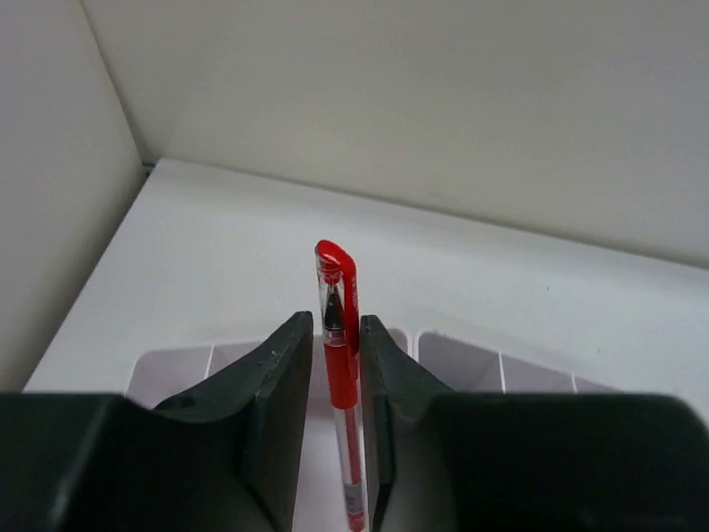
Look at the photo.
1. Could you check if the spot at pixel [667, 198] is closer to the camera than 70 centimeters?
yes
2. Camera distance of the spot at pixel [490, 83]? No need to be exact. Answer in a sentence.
In this image, the depth of the spot at pixel [490, 83] is roughly 29 centimeters.
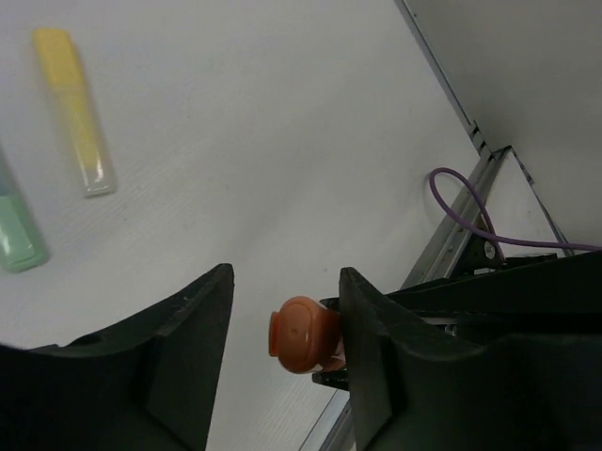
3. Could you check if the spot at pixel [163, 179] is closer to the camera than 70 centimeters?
yes
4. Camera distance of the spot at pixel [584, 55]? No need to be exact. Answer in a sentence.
In this image, the depth of the spot at pixel [584, 55] is roughly 54 centimeters.
